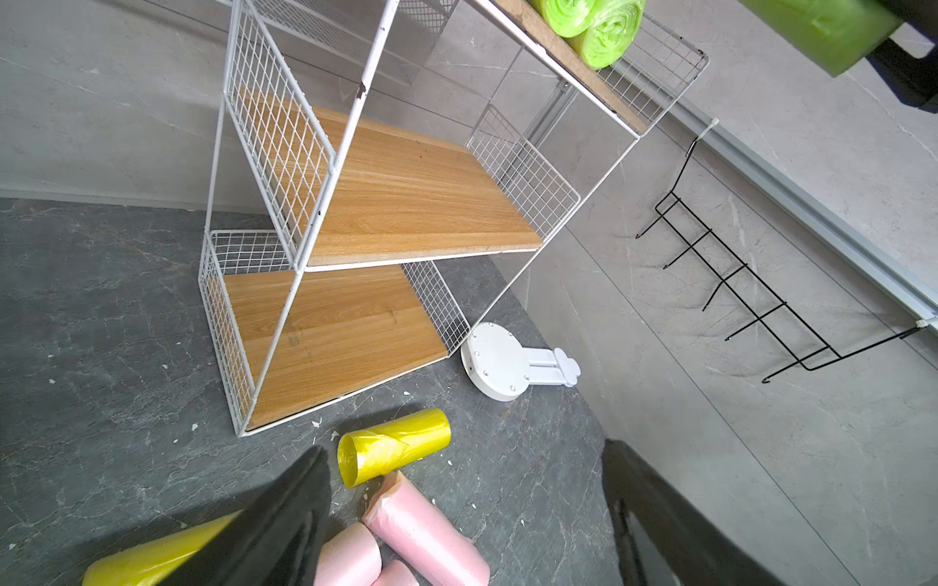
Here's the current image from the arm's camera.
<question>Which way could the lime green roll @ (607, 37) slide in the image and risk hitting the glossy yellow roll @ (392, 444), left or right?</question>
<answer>left</answer>
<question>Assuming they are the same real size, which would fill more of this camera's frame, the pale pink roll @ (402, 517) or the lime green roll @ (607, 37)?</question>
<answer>the lime green roll</answer>
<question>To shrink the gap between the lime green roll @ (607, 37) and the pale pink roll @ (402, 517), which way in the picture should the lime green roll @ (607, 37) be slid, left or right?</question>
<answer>left</answer>
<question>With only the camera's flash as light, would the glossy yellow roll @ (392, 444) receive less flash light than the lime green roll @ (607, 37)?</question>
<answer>yes</answer>
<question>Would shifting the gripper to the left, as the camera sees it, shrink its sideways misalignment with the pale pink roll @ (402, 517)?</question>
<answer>yes</answer>
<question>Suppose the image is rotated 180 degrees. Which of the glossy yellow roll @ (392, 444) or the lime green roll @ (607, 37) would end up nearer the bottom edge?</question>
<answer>the lime green roll</answer>
